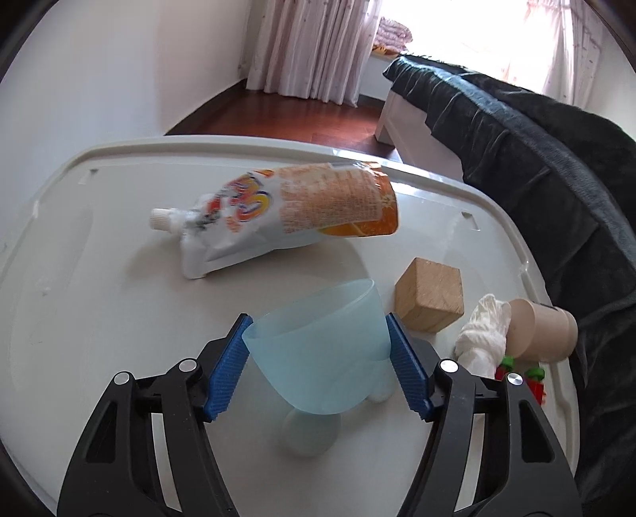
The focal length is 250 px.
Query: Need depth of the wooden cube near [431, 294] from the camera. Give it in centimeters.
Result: 13.0
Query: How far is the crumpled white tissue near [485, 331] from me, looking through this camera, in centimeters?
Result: 12.7
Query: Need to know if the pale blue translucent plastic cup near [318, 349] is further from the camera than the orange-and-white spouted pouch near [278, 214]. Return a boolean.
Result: False
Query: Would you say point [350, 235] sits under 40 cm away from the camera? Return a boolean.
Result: True
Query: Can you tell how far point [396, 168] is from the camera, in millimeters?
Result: 261
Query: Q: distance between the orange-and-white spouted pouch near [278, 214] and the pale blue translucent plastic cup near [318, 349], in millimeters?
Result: 86
